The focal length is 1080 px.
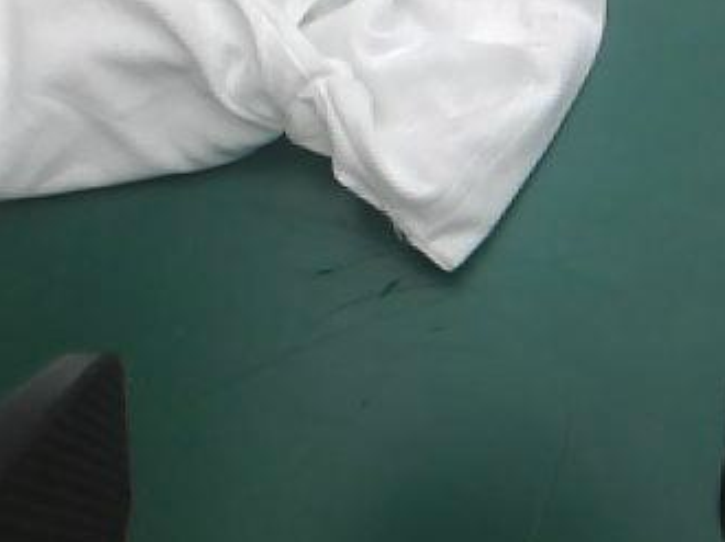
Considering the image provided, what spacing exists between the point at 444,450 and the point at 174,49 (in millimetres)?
130

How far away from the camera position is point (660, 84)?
311 mm

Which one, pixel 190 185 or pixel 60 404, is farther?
pixel 190 185

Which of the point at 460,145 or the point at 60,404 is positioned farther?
the point at 460,145

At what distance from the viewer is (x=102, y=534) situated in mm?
119

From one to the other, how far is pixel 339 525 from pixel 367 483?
1.3 cm

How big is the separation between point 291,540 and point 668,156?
0.15m

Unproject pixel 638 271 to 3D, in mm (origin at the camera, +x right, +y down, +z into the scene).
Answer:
(77, 0, 300)

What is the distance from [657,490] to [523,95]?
110 mm

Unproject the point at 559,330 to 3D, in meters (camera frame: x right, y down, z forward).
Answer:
(0.054, 0.016, 0.299)

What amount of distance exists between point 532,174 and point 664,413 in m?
0.07

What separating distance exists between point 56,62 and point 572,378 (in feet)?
0.54

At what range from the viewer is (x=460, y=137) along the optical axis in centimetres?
28.9

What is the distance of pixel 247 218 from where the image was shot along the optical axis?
31.3cm

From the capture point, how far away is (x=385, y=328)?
0.994ft

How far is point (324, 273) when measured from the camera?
0.31 metres

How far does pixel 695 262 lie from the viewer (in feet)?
0.98

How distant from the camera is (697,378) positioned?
0.29m

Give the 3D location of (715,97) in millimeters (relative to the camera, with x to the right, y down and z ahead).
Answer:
(103, -50, 309)

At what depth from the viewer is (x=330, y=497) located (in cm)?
29.5
